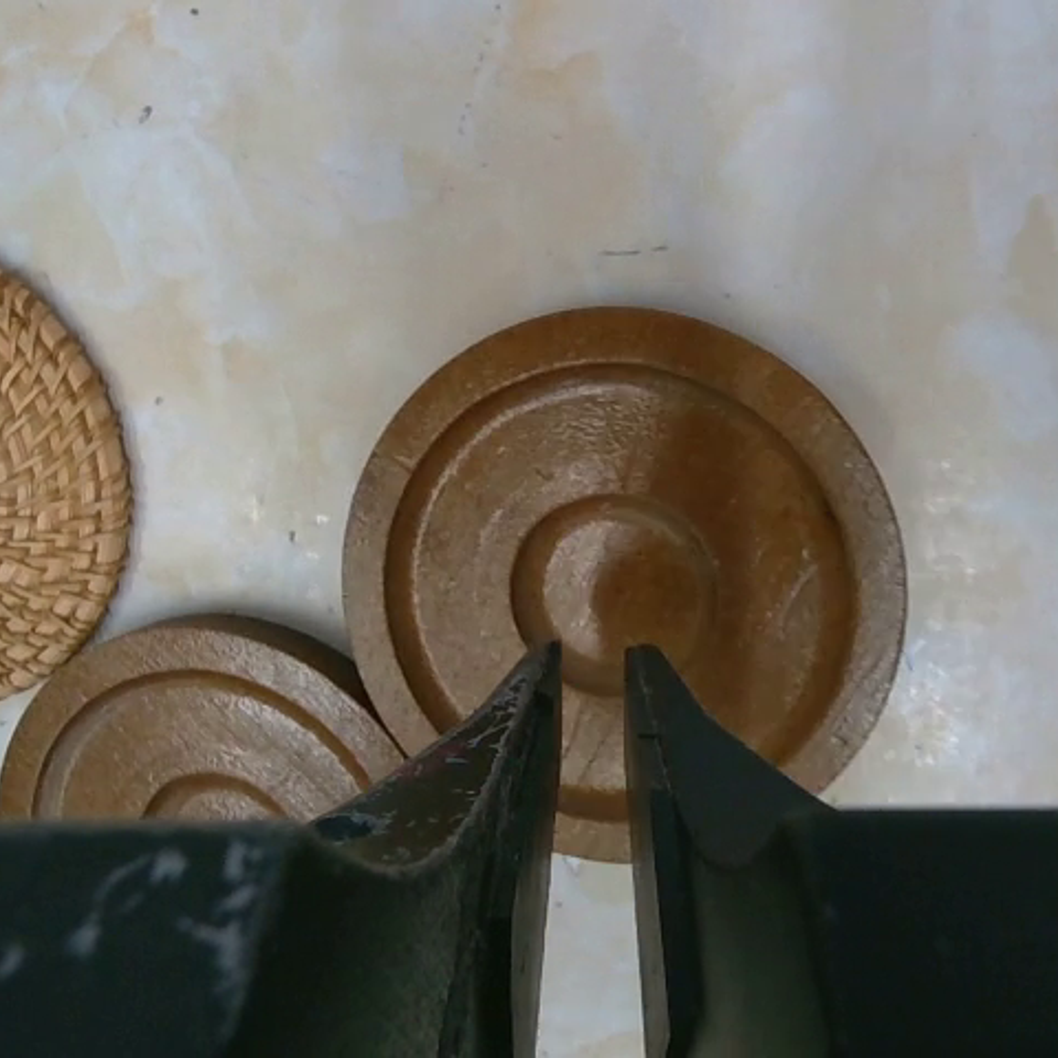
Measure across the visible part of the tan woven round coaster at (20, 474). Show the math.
Real span ≈ 9.1 cm
Edge pixels: (19, 283), (19, 688)
Span in pixels = 688 - 283 = 405 px
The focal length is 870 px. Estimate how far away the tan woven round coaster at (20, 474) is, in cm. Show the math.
Distance from the camera = focal length * real span / span in pixels = 870 * 9.1 / 405 = 19.5 cm
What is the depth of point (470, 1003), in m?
0.06
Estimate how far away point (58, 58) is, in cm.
17.4
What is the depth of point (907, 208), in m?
0.15
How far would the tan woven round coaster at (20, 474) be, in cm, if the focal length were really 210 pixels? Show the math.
Distance from the camera = focal length * real span / span in pixels = 210 * 9.1 / 405 = 4.7 cm
